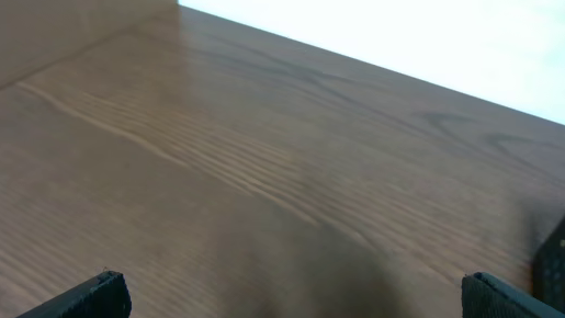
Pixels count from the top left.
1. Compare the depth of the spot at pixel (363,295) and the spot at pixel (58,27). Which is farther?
spot at pixel (58,27)
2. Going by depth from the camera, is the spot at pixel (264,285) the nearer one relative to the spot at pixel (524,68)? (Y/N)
Y
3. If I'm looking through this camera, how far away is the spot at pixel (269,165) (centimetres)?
41.5
